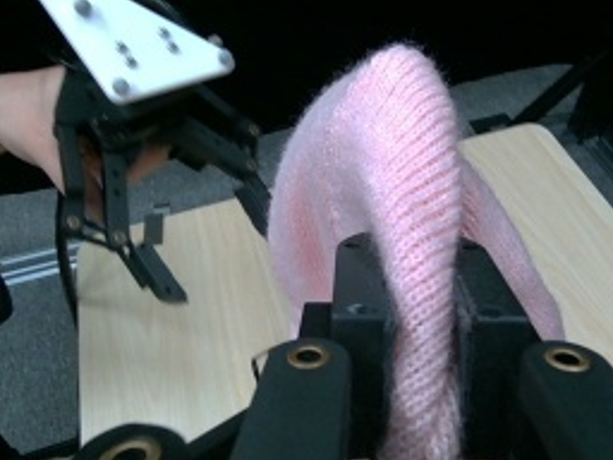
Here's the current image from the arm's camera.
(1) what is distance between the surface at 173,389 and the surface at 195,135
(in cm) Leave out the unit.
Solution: 28.7
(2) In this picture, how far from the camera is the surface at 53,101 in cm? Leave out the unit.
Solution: 28.8
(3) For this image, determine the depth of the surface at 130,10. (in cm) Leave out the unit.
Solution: 24.4
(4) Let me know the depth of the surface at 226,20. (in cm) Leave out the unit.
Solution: 109.6
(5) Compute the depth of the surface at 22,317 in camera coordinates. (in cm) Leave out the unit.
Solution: 133.0
